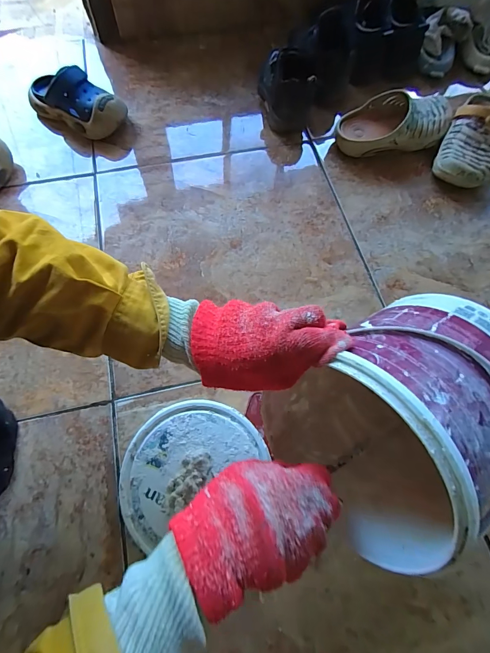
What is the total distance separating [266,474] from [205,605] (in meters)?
0.086

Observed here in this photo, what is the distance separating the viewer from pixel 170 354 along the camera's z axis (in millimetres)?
287

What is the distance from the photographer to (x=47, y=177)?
0.548m

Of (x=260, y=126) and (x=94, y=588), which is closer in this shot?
(x=94, y=588)

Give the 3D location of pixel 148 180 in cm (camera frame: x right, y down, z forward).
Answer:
(-17.2, -25.8, 55.7)

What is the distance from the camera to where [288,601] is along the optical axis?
14.54 inches

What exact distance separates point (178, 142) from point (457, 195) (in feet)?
1.674

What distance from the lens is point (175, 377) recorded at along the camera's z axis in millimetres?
443

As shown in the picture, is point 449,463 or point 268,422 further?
point 268,422

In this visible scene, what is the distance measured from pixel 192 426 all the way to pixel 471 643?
365mm

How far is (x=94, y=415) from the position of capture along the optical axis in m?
0.420

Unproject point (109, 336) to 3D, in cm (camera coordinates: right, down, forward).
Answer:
(-11.7, 0.7, 27.6)

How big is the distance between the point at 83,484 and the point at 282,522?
277mm

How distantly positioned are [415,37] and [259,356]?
0.755 meters

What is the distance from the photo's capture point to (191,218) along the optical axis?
53.9cm

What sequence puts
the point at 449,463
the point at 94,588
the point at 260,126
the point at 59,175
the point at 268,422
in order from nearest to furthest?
the point at 449,463, the point at 94,588, the point at 268,422, the point at 59,175, the point at 260,126

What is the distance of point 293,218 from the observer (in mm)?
547

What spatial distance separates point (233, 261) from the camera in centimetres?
51.2

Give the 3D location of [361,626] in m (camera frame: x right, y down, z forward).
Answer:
(0.120, 0.313, 0.368)

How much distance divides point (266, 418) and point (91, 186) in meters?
0.493

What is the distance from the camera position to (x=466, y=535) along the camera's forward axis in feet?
0.702

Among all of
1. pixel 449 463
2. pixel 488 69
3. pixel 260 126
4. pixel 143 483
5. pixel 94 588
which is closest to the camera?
pixel 449 463

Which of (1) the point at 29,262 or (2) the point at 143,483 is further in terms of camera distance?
(2) the point at 143,483
